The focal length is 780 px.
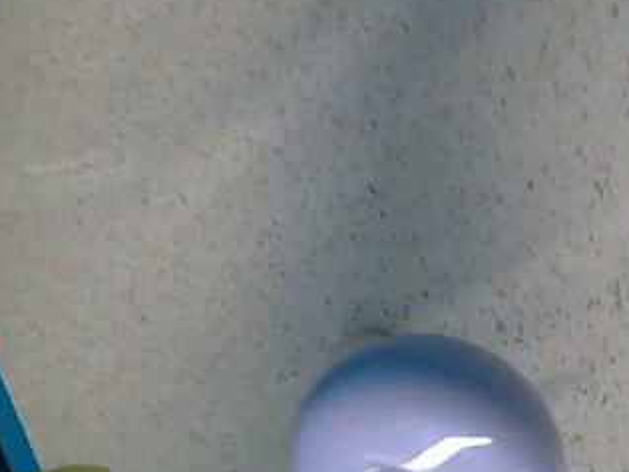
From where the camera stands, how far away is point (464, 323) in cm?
33.5

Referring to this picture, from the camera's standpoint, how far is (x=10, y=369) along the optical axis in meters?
0.649

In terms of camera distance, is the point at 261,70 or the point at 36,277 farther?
the point at 36,277

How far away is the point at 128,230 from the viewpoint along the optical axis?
49.6 cm

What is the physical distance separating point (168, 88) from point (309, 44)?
11.1 centimetres

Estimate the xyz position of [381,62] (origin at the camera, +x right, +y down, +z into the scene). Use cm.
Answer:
(2.9, -7.6, 33.7)

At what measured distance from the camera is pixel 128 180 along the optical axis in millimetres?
485

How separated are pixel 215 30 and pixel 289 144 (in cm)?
7.4

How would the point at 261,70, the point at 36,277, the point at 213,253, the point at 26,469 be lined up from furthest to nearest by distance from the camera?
1. the point at 26,469
2. the point at 36,277
3. the point at 213,253
4. the point at 261,70

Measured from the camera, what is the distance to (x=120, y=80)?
0.470 meters

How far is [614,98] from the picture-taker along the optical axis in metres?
0.269

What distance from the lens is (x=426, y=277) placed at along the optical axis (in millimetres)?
343

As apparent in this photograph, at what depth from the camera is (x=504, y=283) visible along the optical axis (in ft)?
1.039

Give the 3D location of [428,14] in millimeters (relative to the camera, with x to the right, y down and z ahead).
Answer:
(47, -91, 316)

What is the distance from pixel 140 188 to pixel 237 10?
5.40 inches

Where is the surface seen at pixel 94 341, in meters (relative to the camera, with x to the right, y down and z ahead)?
(-0.148, 0.072, 0.551)

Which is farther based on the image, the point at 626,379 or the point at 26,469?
the point at 26,469

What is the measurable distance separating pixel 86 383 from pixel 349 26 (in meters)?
0.344

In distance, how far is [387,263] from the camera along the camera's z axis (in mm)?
358

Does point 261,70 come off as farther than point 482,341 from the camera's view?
Yes

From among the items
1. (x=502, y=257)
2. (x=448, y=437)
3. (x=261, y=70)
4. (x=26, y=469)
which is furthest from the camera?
(x=26, y=469)

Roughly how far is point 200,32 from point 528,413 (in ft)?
1.080
